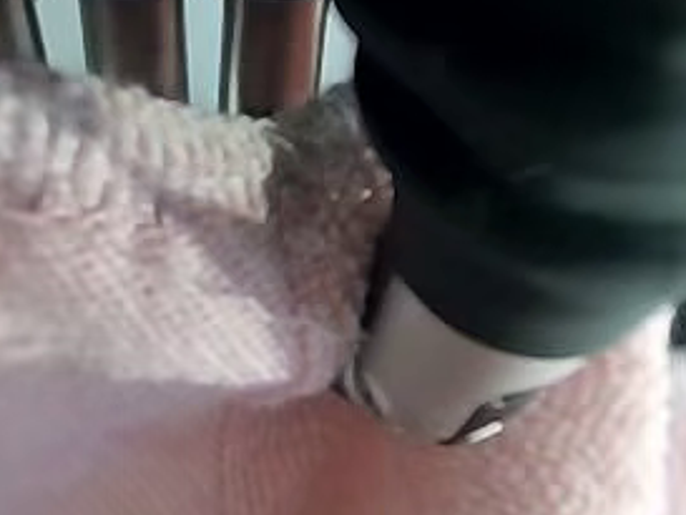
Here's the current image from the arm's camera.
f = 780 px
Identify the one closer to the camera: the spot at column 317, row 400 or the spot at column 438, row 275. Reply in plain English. The spot at column 438, row 275 is closest.
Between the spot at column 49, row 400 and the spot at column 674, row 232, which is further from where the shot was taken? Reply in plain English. Probably the spot at column 49, row 400.
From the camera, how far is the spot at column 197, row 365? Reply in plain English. It's about 14.0 centimetres away.
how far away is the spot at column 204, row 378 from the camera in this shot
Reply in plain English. I'd say 14.1 centimetres.
